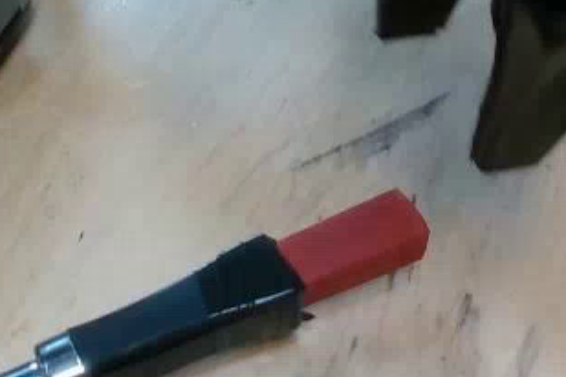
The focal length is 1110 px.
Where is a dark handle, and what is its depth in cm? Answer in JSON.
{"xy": [242, 301], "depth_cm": 33.6}
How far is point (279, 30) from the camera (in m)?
0.446
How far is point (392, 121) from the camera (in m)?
0.416
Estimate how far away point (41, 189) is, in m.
0.400
